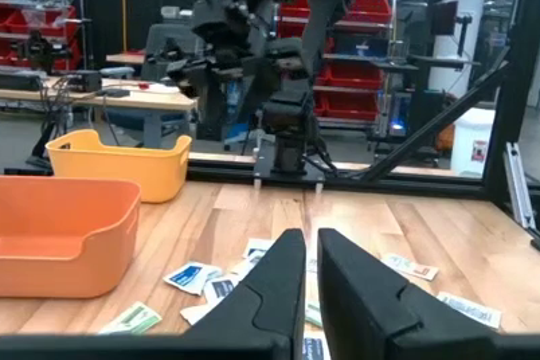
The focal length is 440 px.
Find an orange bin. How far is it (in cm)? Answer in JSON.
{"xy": [11, 237], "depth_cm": 50.9}
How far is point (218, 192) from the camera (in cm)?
72.1
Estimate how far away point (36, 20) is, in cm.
436.7
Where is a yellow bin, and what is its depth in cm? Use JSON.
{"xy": [86, 159], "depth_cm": 62.6}
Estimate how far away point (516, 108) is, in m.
0.71
